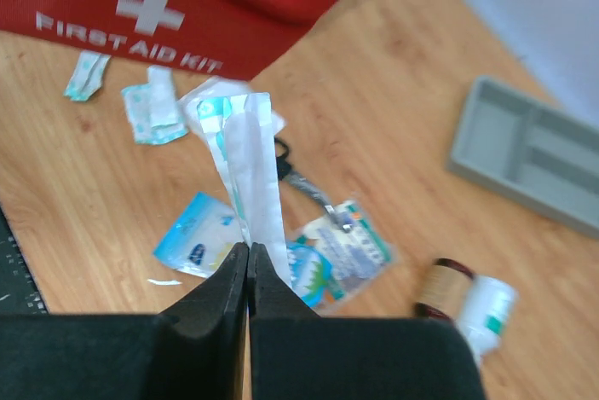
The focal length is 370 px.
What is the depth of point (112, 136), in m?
0.432
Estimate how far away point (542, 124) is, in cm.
49.7
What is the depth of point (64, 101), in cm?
43.9
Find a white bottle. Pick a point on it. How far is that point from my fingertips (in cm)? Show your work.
Where the fingertips would meet: pixel (250, 250), depth ≈ 14.9 cm
White bottle: pixel (482, 317), depth ≈ 37.0 cm
Forward = object depth − fingertip depth = 37.0 − 14.9 = 22.1 cm
Right of the fingertips ≈ 22.8 cm
Down from the fingertips ≈ 9.8 cm
Straight-line distance = √(forward² + right² + down²) = √(22.1² + 22.8² + 9.8²) = 33.2 cm
